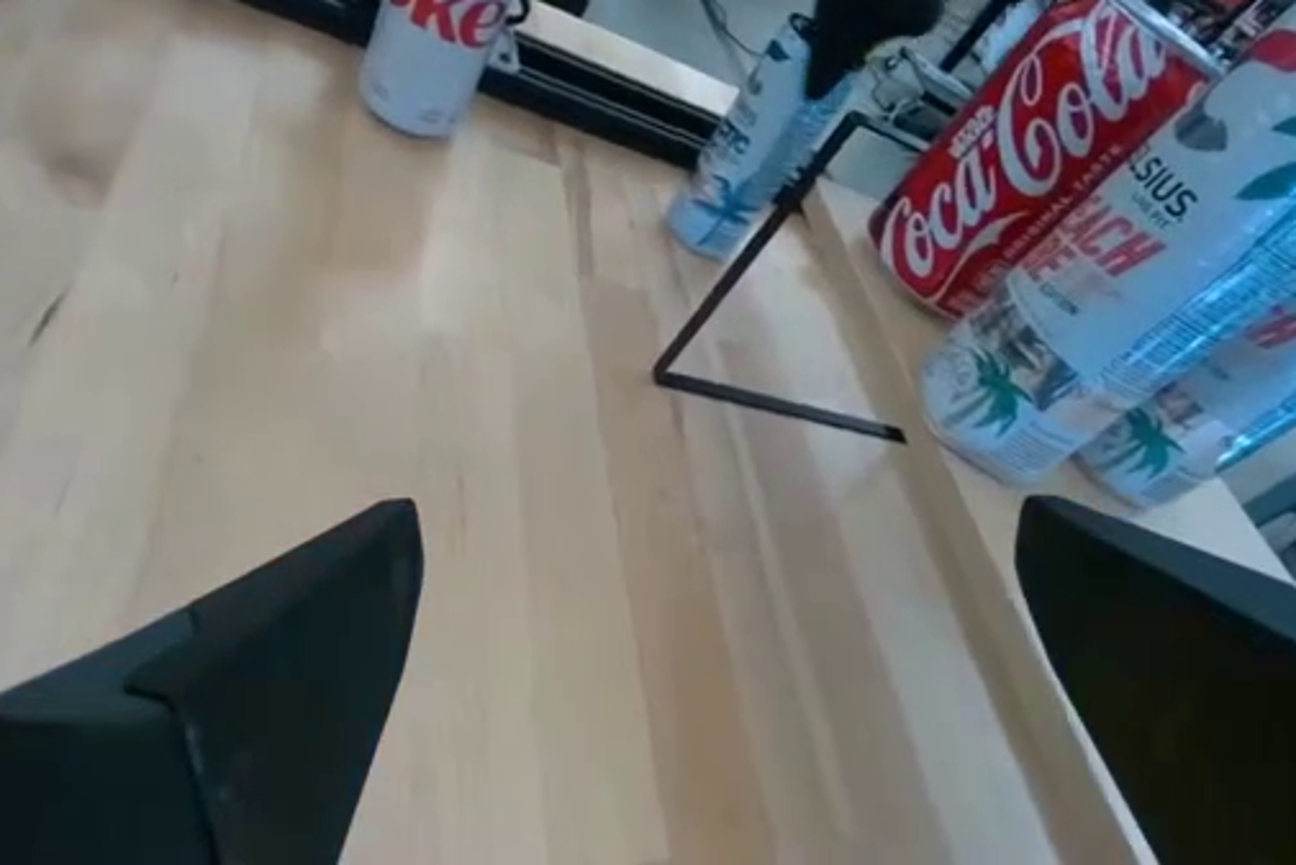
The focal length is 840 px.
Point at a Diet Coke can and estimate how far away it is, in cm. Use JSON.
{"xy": [422, 93], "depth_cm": 47.8}
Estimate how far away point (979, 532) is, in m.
0.257
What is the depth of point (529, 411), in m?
0.406
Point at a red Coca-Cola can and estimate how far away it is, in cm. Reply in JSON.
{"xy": [1107, 70], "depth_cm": 27.0}
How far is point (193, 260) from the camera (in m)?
0.364
